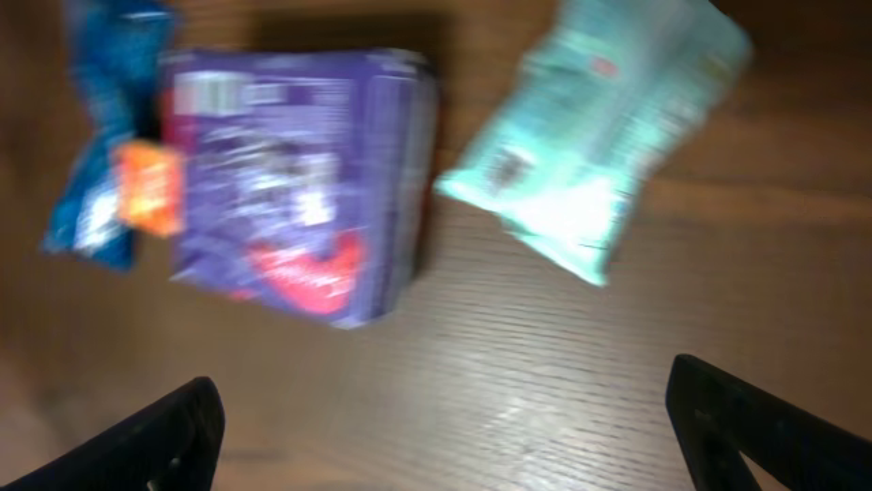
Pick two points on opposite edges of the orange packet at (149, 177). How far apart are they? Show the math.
True size: about 5.6 cm
Edge pixels: (149, 143), (149, 232)
Size in the image = 232 - 143 = 89 px
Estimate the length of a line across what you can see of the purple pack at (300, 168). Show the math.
True size: about 12.4 cm
Edge pixels: (300, 54), (301, 313)
Size in the image = sqrt((301 - 300)^2 + (313 - 54)^2) = 259 px
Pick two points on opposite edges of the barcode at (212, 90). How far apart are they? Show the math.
True size: about 2.2 cm
Edge pixels: (211, 115), (213, 71)
Size in the image = sqrt((213 - 211)^2 + (115 - 71)^2) = 44 px
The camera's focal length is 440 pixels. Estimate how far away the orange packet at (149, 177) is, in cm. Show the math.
Depth = focal length * true size / size in the image = 440 * 5.6 / 89 = 27.7 cm
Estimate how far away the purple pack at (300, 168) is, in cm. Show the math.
Depth = focal length * true size / size in the image = 440 * 12.4 / 259 = 21.1 cm
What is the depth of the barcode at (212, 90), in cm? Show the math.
Depth = focal length * true size / size in the image = 440 * 2.2 / 44 = 22.0 cm
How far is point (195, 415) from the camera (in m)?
0.085
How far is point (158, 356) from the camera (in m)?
0.361
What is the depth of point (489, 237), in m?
0.235
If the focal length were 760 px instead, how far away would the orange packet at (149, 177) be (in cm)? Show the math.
Depth = focal length * true size / size in the image = 760 * 5.6 / 89 = 47.8 cm
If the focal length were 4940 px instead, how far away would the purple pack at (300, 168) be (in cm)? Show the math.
Depth = focal length * true size / size in the image = 4940 * 12.4 / 259 = 236.5 cm
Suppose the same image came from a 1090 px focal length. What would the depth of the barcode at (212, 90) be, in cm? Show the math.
Depth = focal length * true size / size in the image = 1090 * 2.2 / 44 = 54.5 cm
